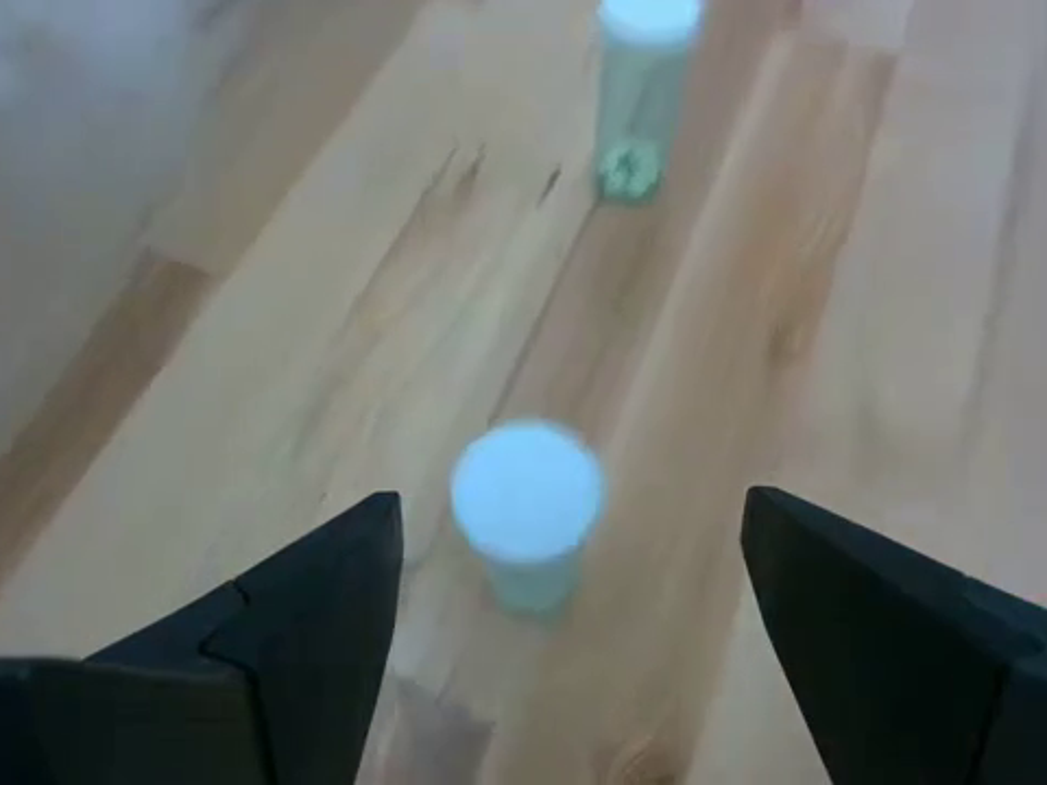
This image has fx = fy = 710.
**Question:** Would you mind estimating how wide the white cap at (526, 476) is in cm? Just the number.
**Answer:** 2.6

